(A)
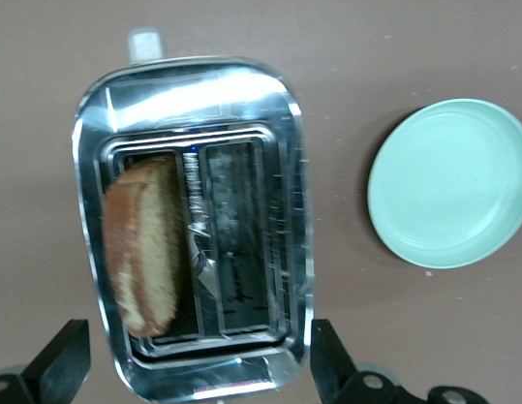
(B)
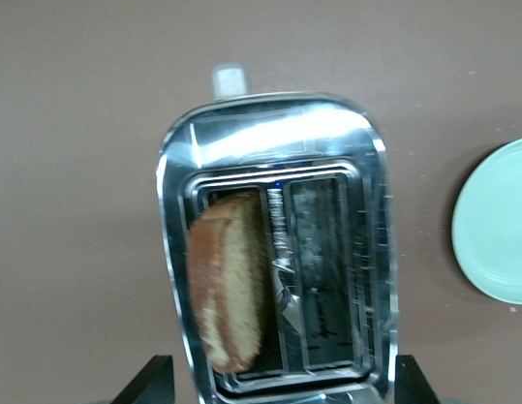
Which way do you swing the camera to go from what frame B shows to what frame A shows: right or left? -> right
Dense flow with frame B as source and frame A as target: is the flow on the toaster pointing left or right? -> left
